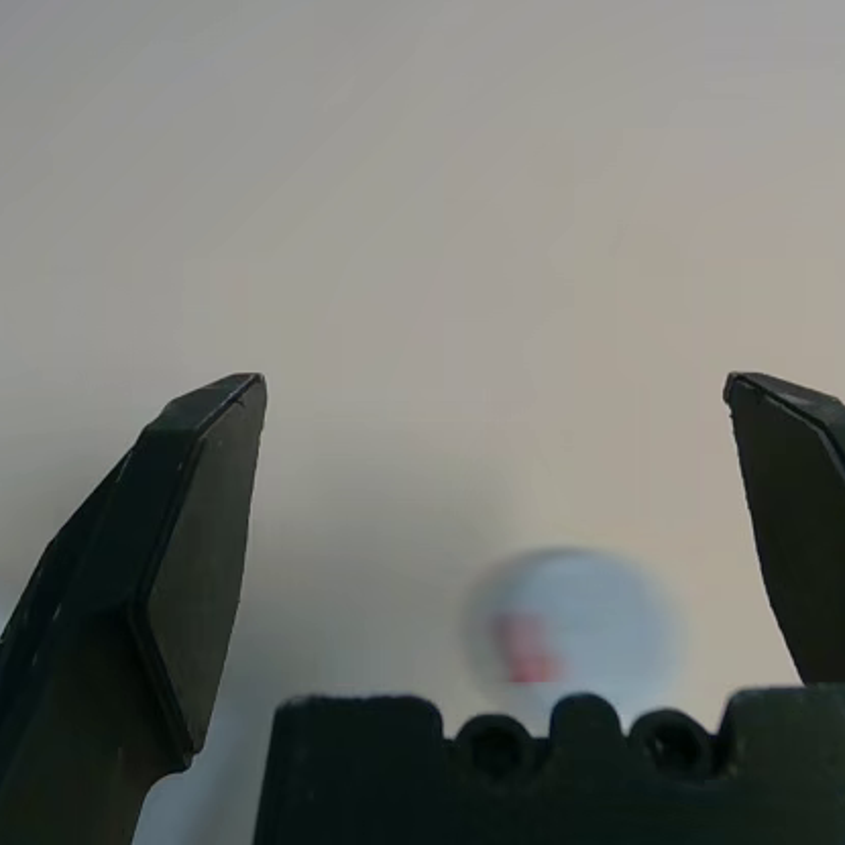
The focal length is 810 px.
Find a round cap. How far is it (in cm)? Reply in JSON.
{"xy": [577, 622], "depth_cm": 21.1}
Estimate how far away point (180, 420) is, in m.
0.105
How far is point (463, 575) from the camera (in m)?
0.223
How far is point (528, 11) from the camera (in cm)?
40.8
